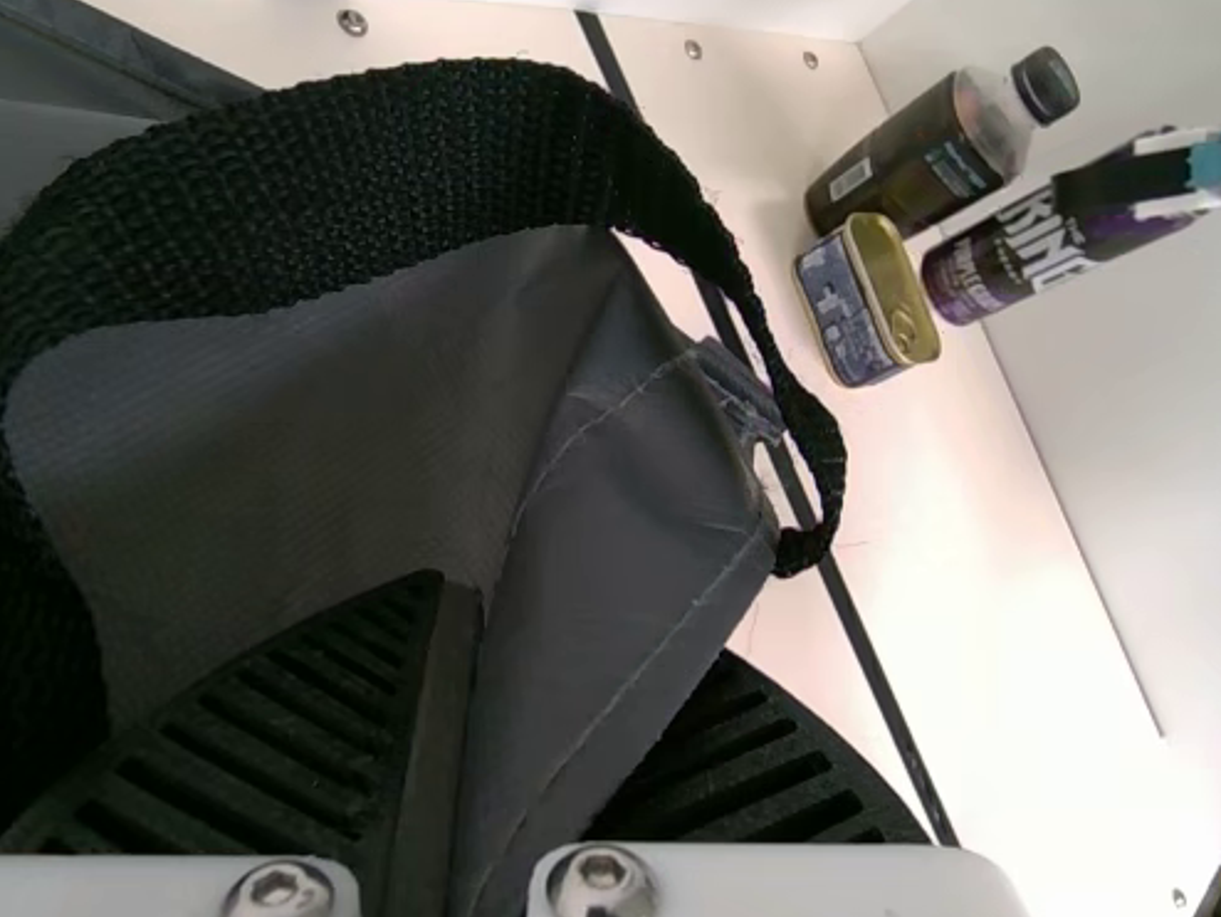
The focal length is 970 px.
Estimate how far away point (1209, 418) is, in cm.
64.5
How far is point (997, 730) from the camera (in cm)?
59.3
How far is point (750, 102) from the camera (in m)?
0.635
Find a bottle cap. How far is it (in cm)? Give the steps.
Location: (1046, 85)
Opposite edges: (1028, 55), (1064, 114)
Span in pixels = √((1064 - 1028)² + (114 - 55)²) = 69 px
Actual span ≈ 3.9 cm
Distance from the camera = focal length · actual span / span in pixels = 970 · 3.9 / 69 = 54.8 cm
